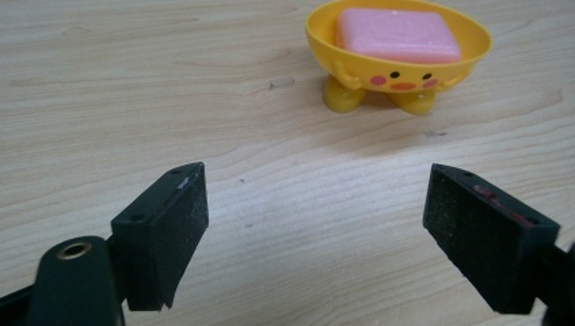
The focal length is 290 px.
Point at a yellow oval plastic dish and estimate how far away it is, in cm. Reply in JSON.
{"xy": [351, 68], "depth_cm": 18.5}
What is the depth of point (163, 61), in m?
0.240
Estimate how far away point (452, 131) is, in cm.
22.6
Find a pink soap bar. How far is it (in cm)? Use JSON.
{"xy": [408, 37], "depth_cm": 19.1}
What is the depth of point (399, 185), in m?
0.197
